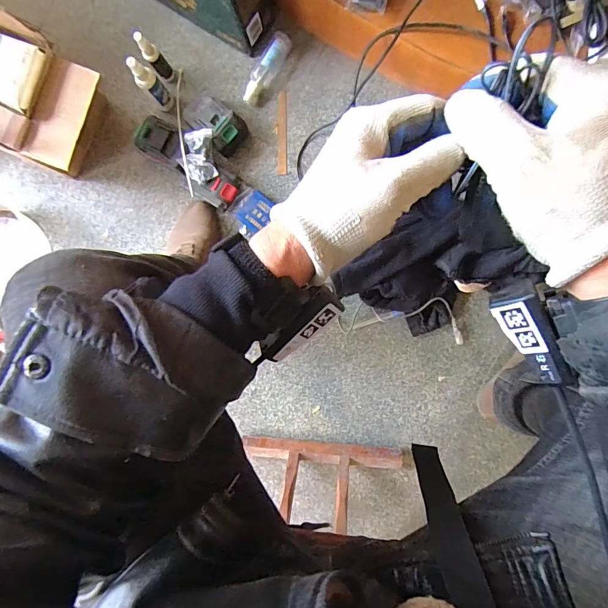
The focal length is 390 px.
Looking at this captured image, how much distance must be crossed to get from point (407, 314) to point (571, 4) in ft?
1.74

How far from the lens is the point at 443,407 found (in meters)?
0.73

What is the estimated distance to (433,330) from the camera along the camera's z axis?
739 millimetres

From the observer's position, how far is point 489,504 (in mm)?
358

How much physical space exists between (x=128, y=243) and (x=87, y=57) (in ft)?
1.25

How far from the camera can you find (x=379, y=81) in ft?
2.44

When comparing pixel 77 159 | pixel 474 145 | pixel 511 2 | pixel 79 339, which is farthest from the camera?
pixel 77 159

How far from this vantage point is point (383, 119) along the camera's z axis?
0.758 ft

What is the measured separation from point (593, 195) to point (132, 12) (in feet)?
3.05

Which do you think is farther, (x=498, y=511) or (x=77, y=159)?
(x=77, y=159)

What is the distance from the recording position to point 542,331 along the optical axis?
0.25 metres

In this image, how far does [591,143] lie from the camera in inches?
7.62

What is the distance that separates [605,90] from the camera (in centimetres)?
19.5

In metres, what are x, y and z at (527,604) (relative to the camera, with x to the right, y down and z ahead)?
(0.170, 0.228, 0.296)

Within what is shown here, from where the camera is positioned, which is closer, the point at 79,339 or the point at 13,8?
the point at 79,339

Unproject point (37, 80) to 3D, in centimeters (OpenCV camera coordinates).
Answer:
(-41.5, -34.9, 60.7)

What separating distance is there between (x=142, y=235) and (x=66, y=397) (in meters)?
0.63

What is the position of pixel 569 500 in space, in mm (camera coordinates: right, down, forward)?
(208, 153, 304)

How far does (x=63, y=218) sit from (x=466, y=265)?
2.540ft

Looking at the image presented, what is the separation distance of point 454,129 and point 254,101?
62.1cm

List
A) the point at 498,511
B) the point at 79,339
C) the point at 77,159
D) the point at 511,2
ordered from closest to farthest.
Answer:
the point at 79,339
the point at 498,511
the point at 511,2
the point at 77,159

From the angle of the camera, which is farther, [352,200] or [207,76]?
[207,76]

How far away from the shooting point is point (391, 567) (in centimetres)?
34.8
